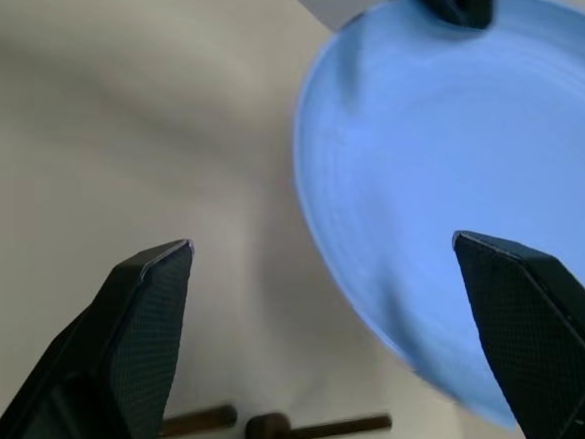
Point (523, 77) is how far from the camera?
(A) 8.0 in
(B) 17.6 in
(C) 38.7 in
A
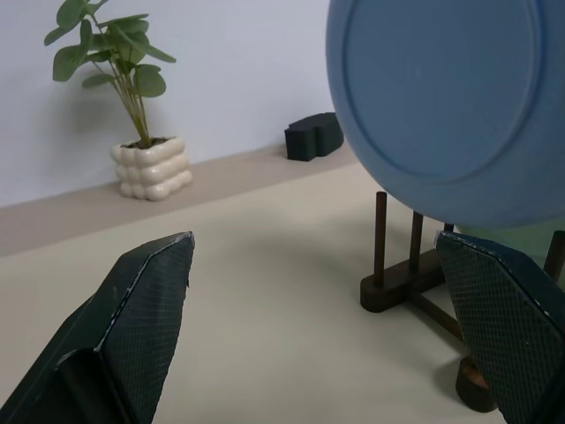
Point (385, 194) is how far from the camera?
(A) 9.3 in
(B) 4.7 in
A
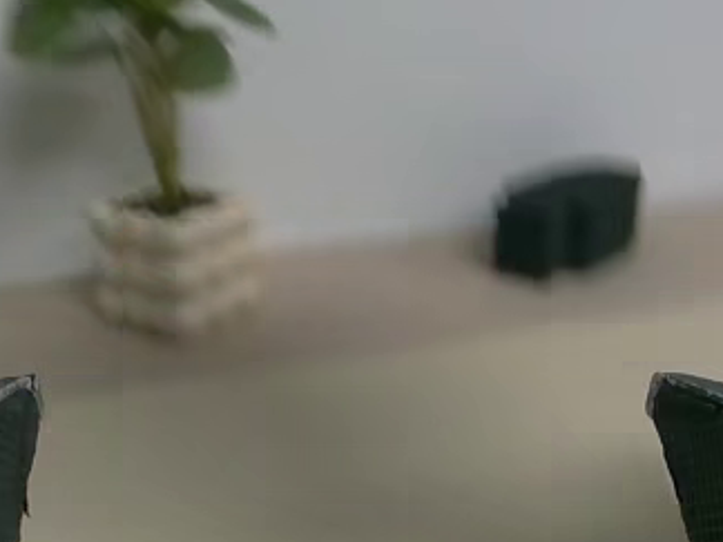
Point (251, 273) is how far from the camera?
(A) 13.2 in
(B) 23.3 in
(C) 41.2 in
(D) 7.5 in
B
